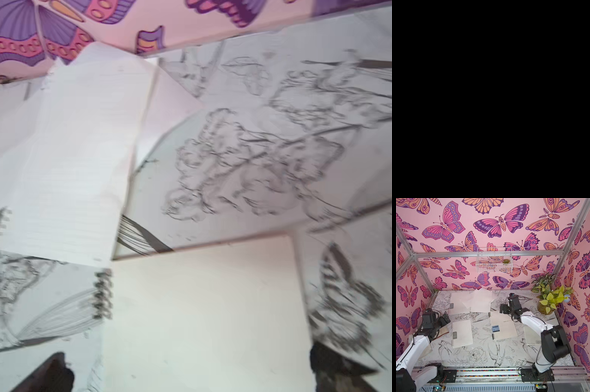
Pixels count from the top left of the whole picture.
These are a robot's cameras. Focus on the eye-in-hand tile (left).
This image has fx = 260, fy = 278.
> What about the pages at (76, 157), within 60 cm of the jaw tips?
Yes.
